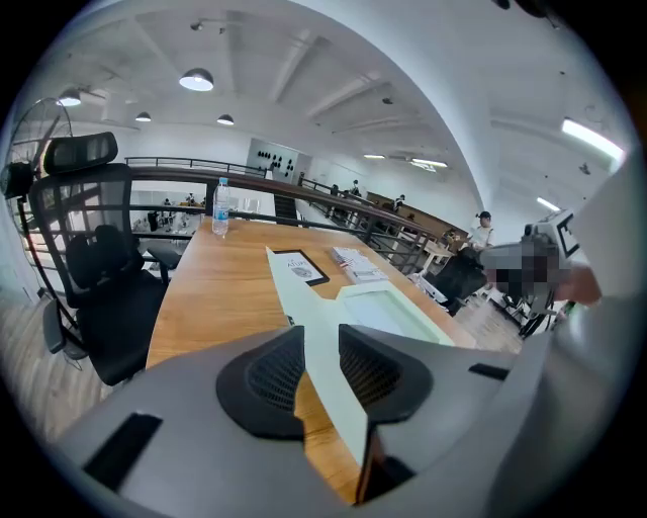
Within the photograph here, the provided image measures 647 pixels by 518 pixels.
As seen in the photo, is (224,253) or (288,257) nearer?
(224,253)

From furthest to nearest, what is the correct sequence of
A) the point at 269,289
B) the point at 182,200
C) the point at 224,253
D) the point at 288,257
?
the point at 182,200 → the point at 288,257 → the point at 224,253 → the point at 269,289

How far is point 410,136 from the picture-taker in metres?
3.577

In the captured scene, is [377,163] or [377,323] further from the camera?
[377,163]

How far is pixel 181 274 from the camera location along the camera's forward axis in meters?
0.334

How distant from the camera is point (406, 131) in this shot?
11.187 ft

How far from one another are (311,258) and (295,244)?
4.96 inches

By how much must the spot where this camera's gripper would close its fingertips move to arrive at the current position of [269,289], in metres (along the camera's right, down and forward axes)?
(-0.154, 0.050, 0.303)

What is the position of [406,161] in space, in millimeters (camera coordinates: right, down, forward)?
(3037, -3257, 4498)

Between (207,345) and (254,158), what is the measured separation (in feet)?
24.535

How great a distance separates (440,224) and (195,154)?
9485 mm

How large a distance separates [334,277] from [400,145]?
6232mm

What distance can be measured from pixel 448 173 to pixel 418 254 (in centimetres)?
470.9

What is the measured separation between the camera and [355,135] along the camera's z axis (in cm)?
521.1

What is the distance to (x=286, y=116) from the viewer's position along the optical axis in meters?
4.660

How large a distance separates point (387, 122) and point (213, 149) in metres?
6.069

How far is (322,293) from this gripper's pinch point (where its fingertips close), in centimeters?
36.8

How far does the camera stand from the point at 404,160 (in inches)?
178.22

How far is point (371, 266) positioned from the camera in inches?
27.09

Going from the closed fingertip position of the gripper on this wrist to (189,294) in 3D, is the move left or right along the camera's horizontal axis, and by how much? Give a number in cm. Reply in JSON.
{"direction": "left", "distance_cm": 32.7}

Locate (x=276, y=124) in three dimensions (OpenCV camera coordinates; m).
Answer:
(-1.726, -5.000, 4.772)

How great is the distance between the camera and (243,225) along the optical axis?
0.717m

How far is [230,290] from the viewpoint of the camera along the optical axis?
359mm

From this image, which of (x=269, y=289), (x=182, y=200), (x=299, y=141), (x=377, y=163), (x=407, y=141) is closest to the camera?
(x=269, y=289)

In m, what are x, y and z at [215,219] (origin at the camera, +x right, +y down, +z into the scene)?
(-0.422, -0.138, 0.536)

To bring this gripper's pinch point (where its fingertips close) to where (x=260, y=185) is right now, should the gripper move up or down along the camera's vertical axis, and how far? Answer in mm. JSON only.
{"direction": "up", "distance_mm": 458}

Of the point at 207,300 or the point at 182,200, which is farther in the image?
the point at 182,200
